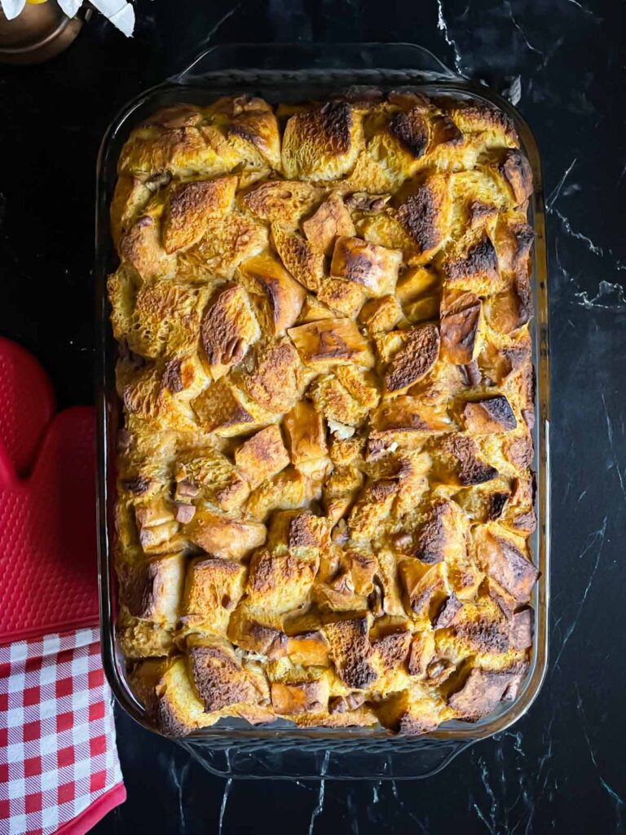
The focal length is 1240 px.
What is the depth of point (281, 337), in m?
0.573
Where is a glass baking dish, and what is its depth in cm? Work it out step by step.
Position in the image: (290, 740)
Endpoints: (296, 48), (331, 775)
Size in pixels = √((331 − 296)² + (775 − 48)²) = 728 px
Actual size ≈ 37.5 cm
Distance from the camera = focal length × actual size / size in pixels = 1240 × 37.5 / 728 = 63.9 cm
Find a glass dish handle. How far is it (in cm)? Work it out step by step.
Position in the image: (327, 757)
Endpoints: (182, 747), (473, 742)
Size in pixels = √((473 − 182)² + (747 − 742)²) = 291 px
Actual size ≈ 16.4 cm
Distance from the camera = focal length × actual size / size in pixels = 1240 × 16.4 / 291 = 69.9 cm
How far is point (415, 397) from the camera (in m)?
0.575
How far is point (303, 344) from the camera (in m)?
0.573
